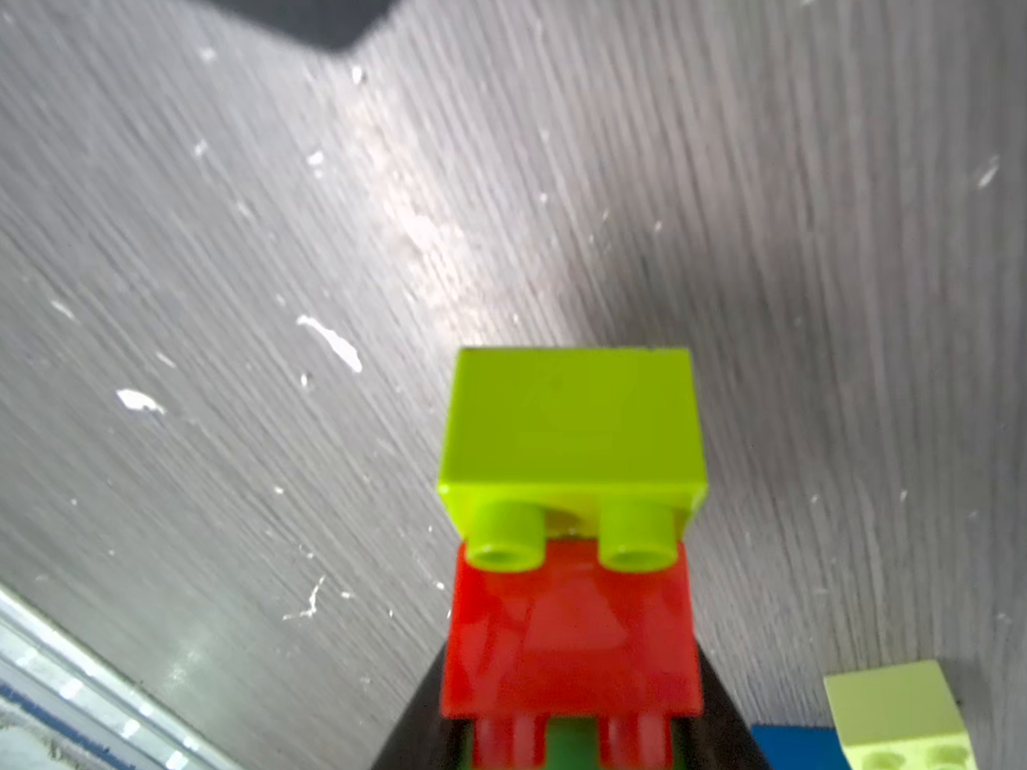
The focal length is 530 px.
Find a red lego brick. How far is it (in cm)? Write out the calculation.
Location: (573, 638)
Edge pixels: (447, 655), (697, 655)
Size in the image = 697 - 447 = 250 px
Physical size ≈ 3.2 cm
Distance from the camera = focal length × physical size / size in the image = 530 × 3.2 / 250 = 6.8 cm
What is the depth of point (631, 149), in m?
0.090
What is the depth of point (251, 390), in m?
0.127
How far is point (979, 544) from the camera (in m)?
0.128
